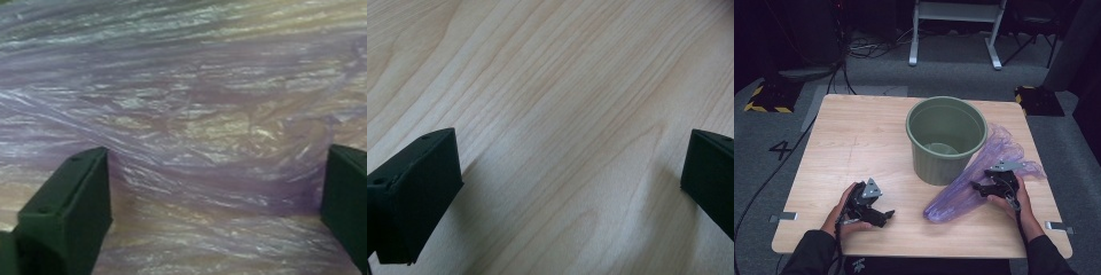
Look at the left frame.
Estimate the real-world distance between the bag at (207, 71) and the spot at (83, 181). Measure in centimeters.
8.8 centimetres
How far does the bag at (207, 71) lie from the point of view of this shot? Measure in centimeters.
14.9 centimetres
The spot at (42, 47) — depth? Measure in centimeters.
16.1 centimetres
Does the camera see the spot at (339, 47) from a shorter distance than the spot at (83, 181)?
No
Check the photo: how much farther is the spot at (15, 123) than the spot at (58, 258)? Measure in centimeters.
8.2 centimetres
Work out how far the spot at (231, 85) is from the camera's viewpoint. Measure in centimeters.
14.5 centimetres
Measure the straight-line distance from the spot at (231, 85) to the spot at (334, 183). Measure in centimeters.
6.5 centimetres
